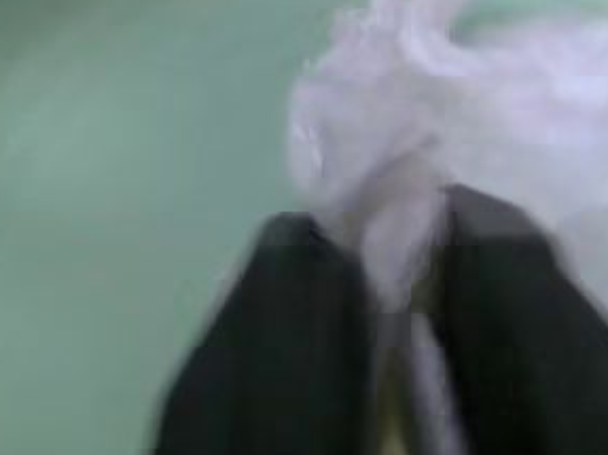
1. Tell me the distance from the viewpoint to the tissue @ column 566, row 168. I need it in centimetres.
Approx. 12.5 cm.
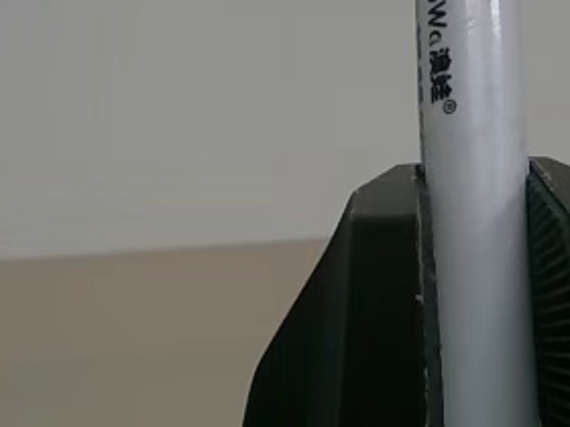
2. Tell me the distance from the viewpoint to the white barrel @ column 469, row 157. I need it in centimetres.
Approx. 8.9 cm.
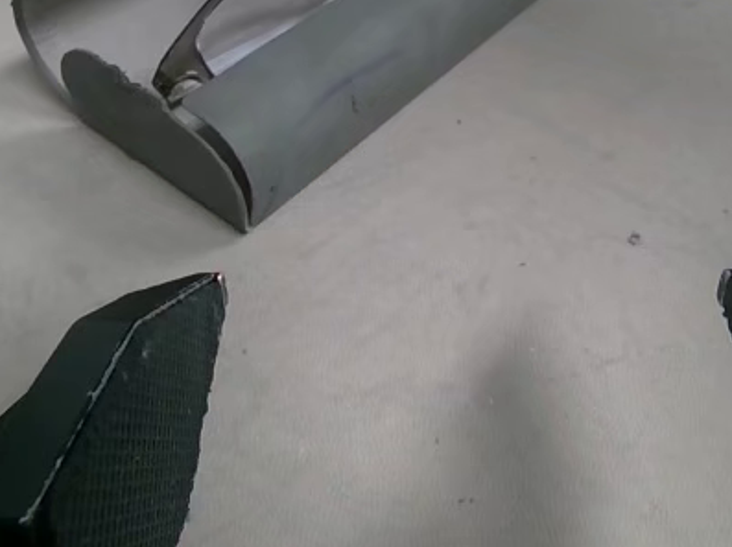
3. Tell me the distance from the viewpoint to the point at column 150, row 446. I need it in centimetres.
Approx. 7.8 cm.
